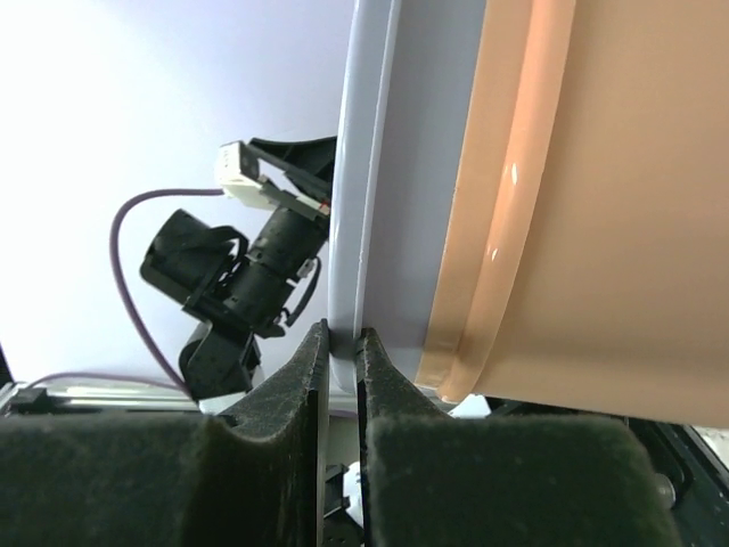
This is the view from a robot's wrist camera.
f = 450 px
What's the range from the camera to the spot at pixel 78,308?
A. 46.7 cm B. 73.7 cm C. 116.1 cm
B. 73.7 cm
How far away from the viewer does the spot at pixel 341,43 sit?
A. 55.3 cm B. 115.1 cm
A. 55.3 cm
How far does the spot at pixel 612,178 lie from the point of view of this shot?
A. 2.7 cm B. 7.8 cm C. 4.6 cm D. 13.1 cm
D. 13.1 cm
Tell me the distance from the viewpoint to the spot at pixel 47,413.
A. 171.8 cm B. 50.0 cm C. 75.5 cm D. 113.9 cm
C. 75.5 cm
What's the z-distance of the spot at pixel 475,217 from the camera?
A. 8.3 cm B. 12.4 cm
B. 12.4 cm
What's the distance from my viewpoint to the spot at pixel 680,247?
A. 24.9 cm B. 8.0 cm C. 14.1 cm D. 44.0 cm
C. 14.1 cm
